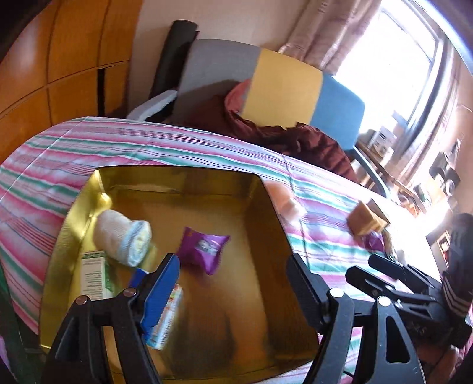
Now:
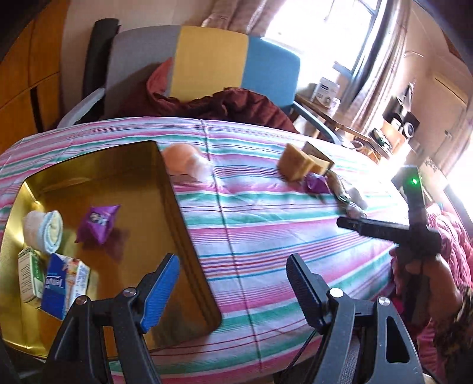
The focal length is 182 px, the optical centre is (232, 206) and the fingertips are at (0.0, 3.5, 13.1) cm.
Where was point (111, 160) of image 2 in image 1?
[205, 181]
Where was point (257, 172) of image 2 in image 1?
[333, 224]
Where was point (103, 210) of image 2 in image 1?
[211, 238]
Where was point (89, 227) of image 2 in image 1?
[196, 253]
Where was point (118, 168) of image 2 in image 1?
[210, 190]
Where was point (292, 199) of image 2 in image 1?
[356, 253]
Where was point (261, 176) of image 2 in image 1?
[336, 227]
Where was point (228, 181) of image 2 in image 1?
[311, 228]
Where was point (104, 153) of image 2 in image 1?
[200, 172]
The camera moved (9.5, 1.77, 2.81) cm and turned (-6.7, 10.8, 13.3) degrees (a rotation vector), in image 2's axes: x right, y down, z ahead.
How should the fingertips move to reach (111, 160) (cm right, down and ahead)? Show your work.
In image 1: (205, 181)
Lens distortion: too large to triangulate
Depth by eye: about 24.4 cm
Right of the camera: about -20.0 cm
Down from the camera: about -7.5 cm
Offset = (right, down, depth) - fingertips = (-20.0, -7.5, 24.4) - (0.0, 3.5, 13.1) = (-20.0, -11.0, 11.3) cm
Is that point where the fingertips would close? no
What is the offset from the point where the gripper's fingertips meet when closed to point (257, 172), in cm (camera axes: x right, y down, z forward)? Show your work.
In image 1: (333, 224)
Lens distortion: too large to triangulate
Depth by eye: about 34.5 cm
Right of the camera: about 4.9 cm
Down from the camera: about -6.4 cm
Offset = (right, down, depth) - fingertips = (4.9, -6.4, 34.5) - (0.0, 3.5, 13.1) = (4.9, -9.9, 21.4) cm
Is that point where the fingertips would close? no
